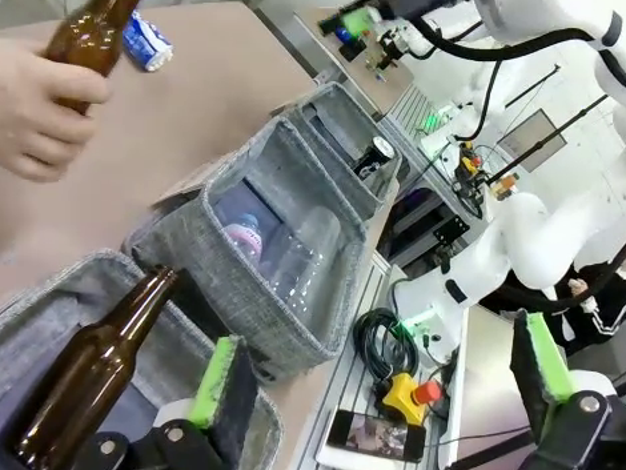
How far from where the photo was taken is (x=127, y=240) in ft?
1.589

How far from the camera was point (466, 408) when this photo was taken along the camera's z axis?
954 mm

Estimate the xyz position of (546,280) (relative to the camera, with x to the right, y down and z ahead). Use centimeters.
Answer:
(45.2, 9.3, 86.3)

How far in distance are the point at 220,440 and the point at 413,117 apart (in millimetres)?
2208

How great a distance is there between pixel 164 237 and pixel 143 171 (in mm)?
150

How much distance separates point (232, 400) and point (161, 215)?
0.448 metres

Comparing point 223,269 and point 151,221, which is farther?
point 151,221

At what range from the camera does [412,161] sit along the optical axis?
1.945 m

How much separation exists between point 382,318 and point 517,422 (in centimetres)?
40.6

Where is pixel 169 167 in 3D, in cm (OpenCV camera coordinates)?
(-18.4, -8.5, 59.5)

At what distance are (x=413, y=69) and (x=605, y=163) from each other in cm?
157.1

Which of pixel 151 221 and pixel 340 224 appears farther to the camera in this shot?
pixel 340 224

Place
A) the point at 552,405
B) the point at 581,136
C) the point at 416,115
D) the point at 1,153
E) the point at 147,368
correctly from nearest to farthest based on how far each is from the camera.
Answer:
the point at 552,405
the point at 1,153
the point at 147,368
the point at 416,115
the point at 581,136

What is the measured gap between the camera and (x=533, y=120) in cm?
245.9

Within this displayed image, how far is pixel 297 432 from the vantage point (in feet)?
1.666

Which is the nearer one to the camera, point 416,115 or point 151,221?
point 151,221

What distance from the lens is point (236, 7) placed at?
104.0cm

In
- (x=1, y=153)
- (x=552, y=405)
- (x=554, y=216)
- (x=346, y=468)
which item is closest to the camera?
(x=552, y=405)

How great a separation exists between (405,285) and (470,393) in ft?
0.943

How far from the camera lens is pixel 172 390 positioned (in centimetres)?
41.9

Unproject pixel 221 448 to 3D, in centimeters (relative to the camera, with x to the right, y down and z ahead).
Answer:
(-2.3, 5.1, 10.7)

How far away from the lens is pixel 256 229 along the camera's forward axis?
0.637m

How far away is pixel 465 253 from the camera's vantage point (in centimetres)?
98.2
